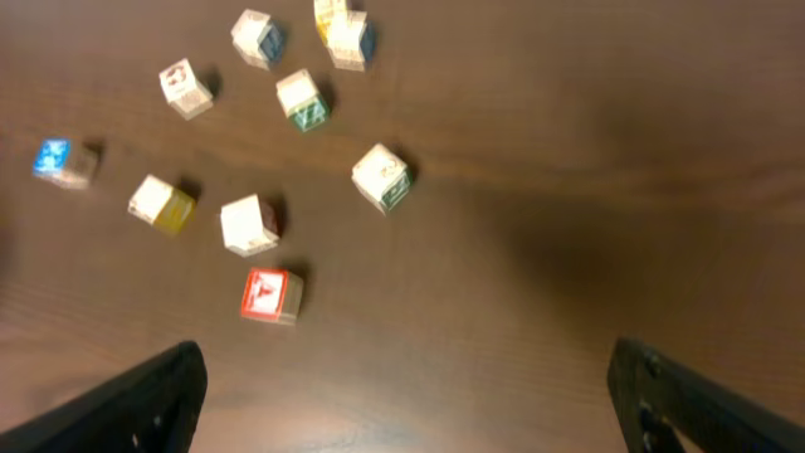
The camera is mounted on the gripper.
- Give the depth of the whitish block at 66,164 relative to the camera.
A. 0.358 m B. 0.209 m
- A
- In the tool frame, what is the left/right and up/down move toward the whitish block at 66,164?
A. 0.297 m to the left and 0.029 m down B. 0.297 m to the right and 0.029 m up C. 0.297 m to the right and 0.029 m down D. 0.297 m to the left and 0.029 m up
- A
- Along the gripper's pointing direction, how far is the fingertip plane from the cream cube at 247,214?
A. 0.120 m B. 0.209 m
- B
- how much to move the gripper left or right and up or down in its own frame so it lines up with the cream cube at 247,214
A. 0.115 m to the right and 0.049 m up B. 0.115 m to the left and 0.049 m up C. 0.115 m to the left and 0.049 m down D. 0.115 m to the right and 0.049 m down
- C
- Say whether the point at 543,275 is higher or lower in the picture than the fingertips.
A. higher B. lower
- A
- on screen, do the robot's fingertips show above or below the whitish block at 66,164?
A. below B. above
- A
